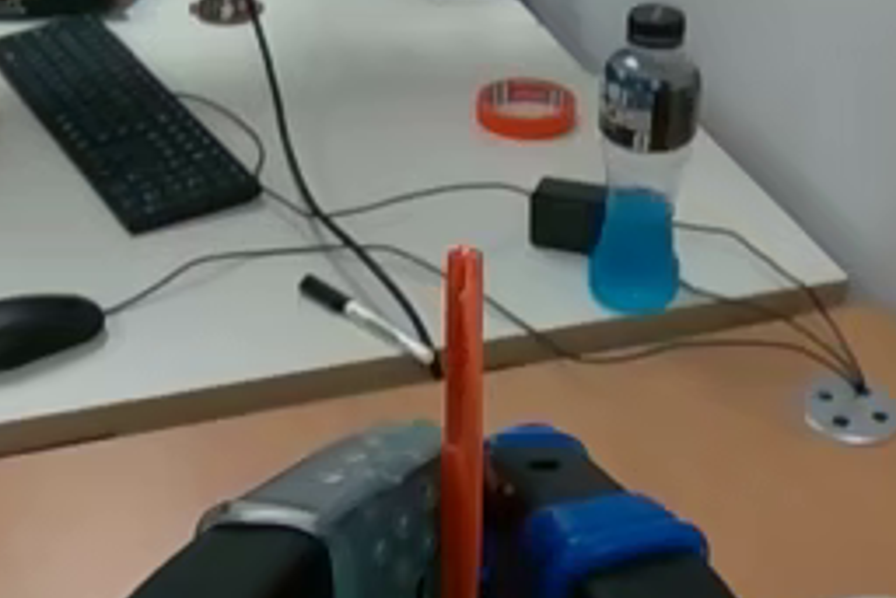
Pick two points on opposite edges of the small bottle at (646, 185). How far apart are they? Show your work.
True size ≈ 22.3 cm
Edge pixels: (639, 313), (657, 6)
Apparent size = √((657 − 639)² + (313 − 6)²) = 308 px
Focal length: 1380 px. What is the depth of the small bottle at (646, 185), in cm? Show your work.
Depth = focal length × true size / apparent size = 1380 × 22.3 / 308 = 99.9 cm
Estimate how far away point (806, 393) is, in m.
0.968
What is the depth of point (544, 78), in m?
1.311
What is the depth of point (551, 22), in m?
1.567
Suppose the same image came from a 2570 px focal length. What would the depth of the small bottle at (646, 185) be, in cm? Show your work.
Depth = focal length × true size / apparent size = 2570 × 22.3 / 308 = 186.1 cm
